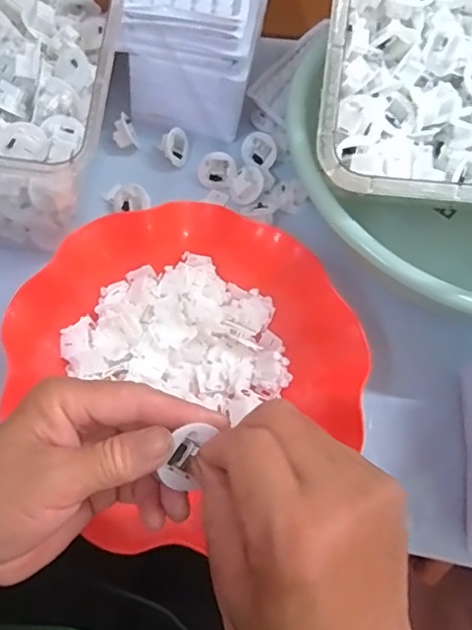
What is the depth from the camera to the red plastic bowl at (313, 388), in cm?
38.0
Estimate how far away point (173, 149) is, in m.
0.488
